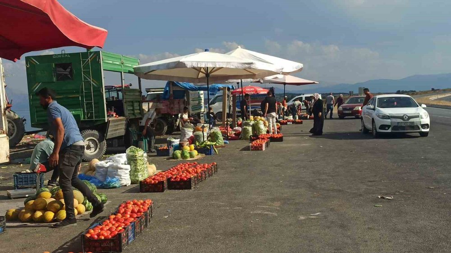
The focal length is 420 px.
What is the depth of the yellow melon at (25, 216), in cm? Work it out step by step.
Edge pixels: (18, 215), (32, 215)
Actual size ≈ 22.3 cm
Size in pixels = 32 - 18 = 14 px
Depth = focal length · actual size / size in pixels = 420 · 22.3 / 14 = 669.0 cm
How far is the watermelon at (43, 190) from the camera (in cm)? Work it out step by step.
Edge pixels: (35, 195), (49, 189)
Actual size ≈ 24.9 cm
Size in pixels = √((49 - 35)² + (195 - 189)²) = 15 px
Depth = focal length · actual size / size in pixels = 420 · 24.9 / 15 = 697.2 cm
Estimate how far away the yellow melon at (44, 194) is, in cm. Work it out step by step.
Edge pixels: (38, 194), (51, 195)
Actual size ≈ 21.0 cm
Size in pixels = √((51 - 38)² + (195 - 194)²) = 13 px
Depth = focal length · actual size / size in pixels = 420 · 21.0 / 13 = 678.5 cm
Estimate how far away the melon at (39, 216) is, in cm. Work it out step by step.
Edge pixels: (32, 216), (43, 216)
Actual size ≈ 17.6 cm
Size in pixels = 43 - 32 = 11 px
Depth = focal length · actual size / size in pixels = 420 · 17.6 / 11 = 672.0 cm
